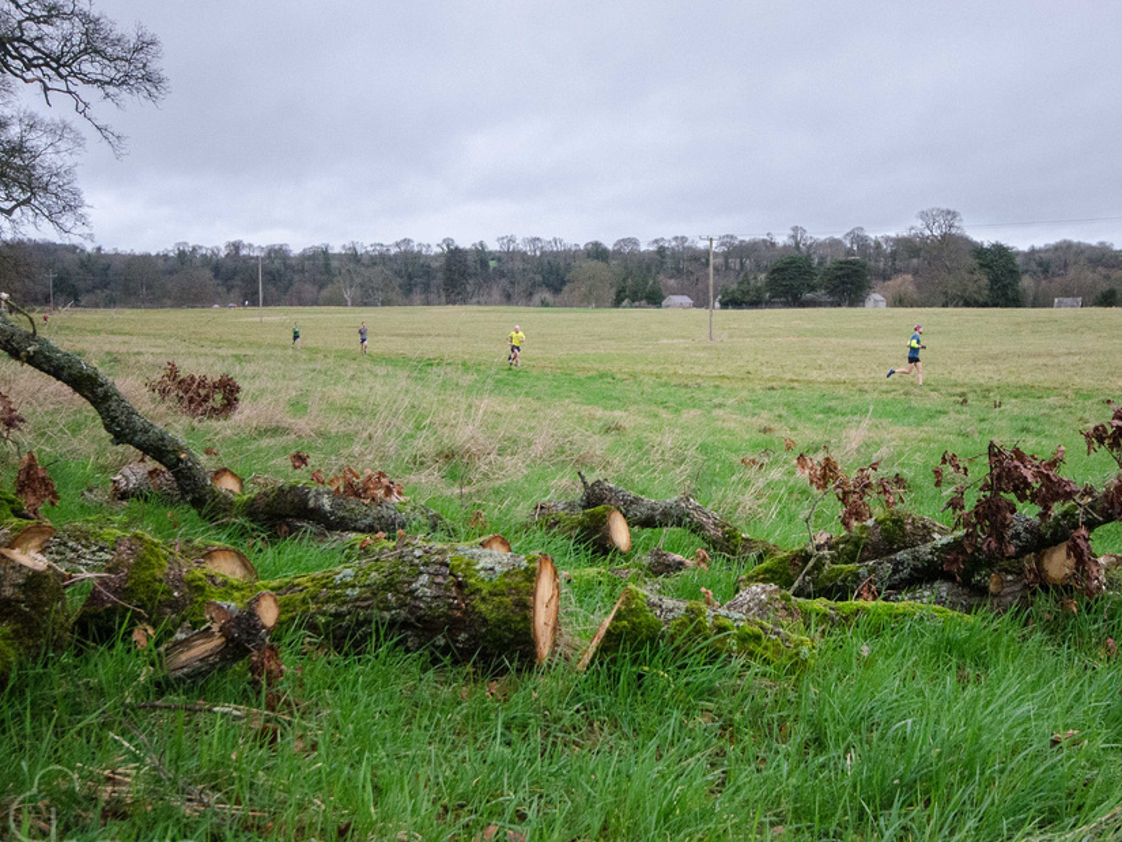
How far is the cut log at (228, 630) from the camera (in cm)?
231.6
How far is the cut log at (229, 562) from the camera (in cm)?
332.7
